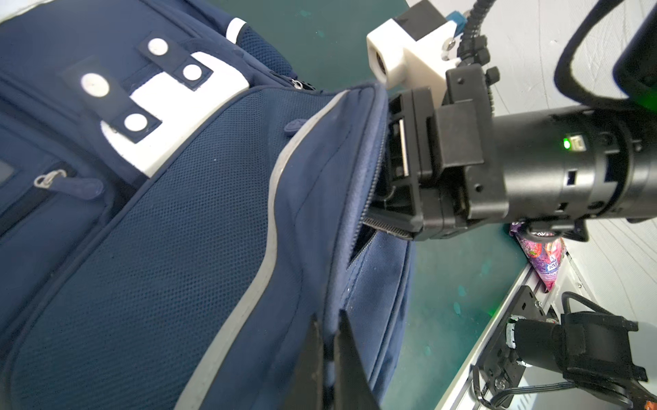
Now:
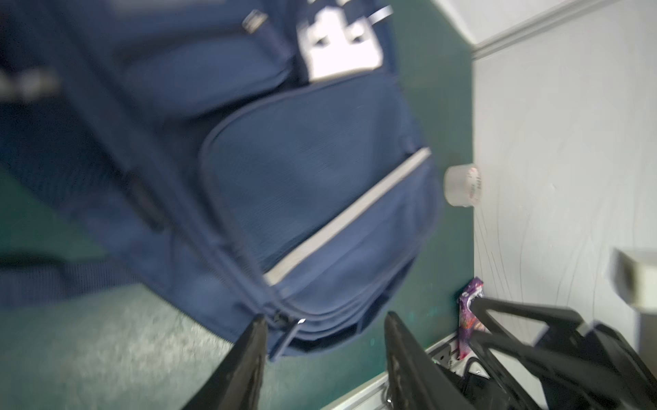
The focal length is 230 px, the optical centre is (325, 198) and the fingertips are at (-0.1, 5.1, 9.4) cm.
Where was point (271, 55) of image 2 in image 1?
[83, 199]
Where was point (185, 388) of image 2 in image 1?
out of view
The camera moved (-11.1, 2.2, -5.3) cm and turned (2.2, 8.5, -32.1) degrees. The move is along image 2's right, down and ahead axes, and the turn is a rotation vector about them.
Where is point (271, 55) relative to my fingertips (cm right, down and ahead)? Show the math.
In image 1: (83, 199)
Lens distortion: small
Corrected for the turn = (83, 199) rotated by (-2.2, -8.5, 32.1) degrees = (46, 47)
Parallax in x = 46 - 271 = -225 px
Pixels from centre = 46 - 325 = -279 px
Depth = (focal length * move right - pixels from centre * move ahead) / parallax = (230 * (-11.1) - (-279) * (-5.3)) / (-225) = (-2553 - 1478.7) / (-225) = -4031.7 / (-225) = 17.9 cm
Right of the camera: about -4.1 cm
Down from the camera: about -10.4 cm
Offset = (right, down, depth) - fingertips = (-4.1, -10.4, 17.9) - (-0.1, 5.1, 9.4) = (-4.0, -15.5, 8.5) cm
Would the fingertips close on that exact spot? no
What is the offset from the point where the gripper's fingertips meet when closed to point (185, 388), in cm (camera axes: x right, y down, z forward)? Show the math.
In image 1: out of view, so can't triangulate
Estimated depth: about 21.1 cm
Right of the camera: about -12.8 cm
Down from the camera: about 16.3 cm
Offset = (right, down, depth) - fingertips = (-12.8, 16.3, 21.1) - (-0.1, 5.1, 9.4) = (-12.7, 11.2, 11.7) cm
Would the fingertips close on that exact spot? no
